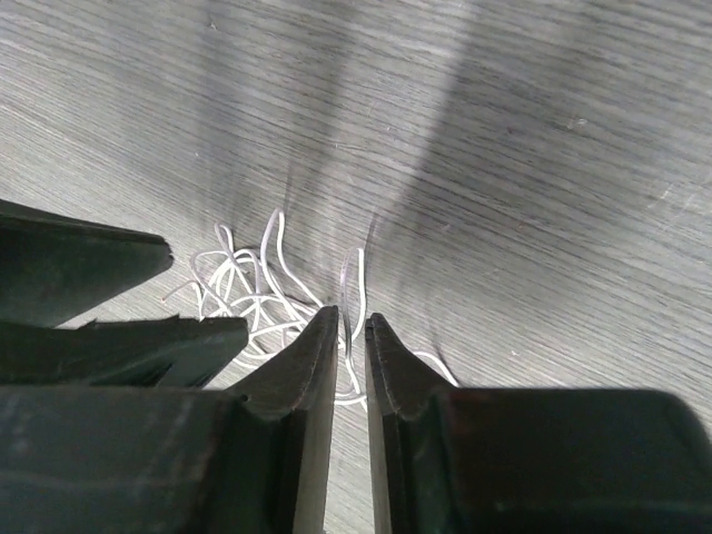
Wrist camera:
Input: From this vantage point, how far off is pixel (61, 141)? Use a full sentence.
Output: Measured from the camera, pixel (61, 141) is 21.6 centimetres away.
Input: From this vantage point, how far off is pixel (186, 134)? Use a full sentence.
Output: Measured from the camera, pixel (186, 134) is 17.4 centimetres away.
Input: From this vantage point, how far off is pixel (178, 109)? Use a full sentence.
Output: Measured from the camera, pixel (178, 109) is 17.0 centimetres away.
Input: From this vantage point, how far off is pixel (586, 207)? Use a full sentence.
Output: Measured from the camera, pixel (586, 207) is 12.0 centimetres away.
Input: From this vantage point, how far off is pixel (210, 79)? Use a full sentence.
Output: Measured from the camera, pixel (210, 79) is 15.5 centimetres away.
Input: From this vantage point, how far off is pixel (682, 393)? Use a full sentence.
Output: Measured from the camera, pixel (682, 393) is 13.5 centimetres away.
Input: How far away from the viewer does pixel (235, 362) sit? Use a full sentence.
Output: The distance from the camera to pixel (235, 362) comes out to 24.8 centimetres.
